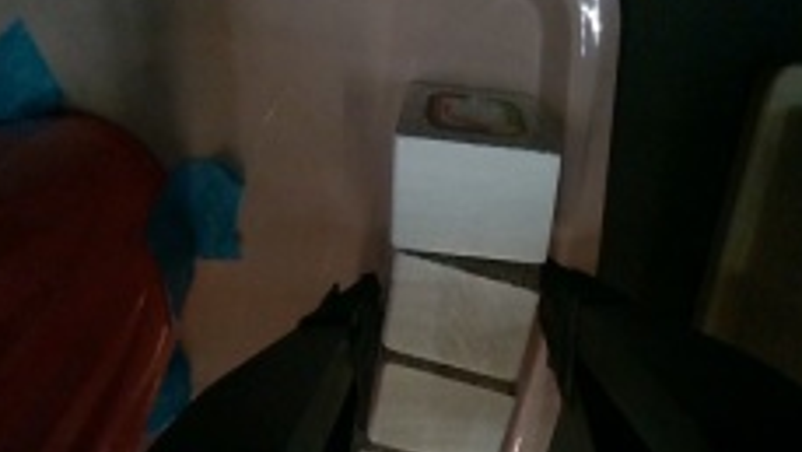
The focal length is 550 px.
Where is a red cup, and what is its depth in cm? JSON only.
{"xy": [50, 341], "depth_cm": 10.4}
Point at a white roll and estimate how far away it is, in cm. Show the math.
Location: (474, 194)
Opposite edges: (397, 166), (554, 179)
Apparent size = √((554 - 397)² + (179 - 166)²) = 158 px
Real size ≈ 3.5 cm
Depth = focal length × real size / apparent size = 550 × 3.5 / 158 = 12.2 cm
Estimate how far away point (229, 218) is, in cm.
16.7
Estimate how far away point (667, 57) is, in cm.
15.2
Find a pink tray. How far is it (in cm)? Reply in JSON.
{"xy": [583, 26], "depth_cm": 14.3}
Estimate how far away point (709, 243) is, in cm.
16.9
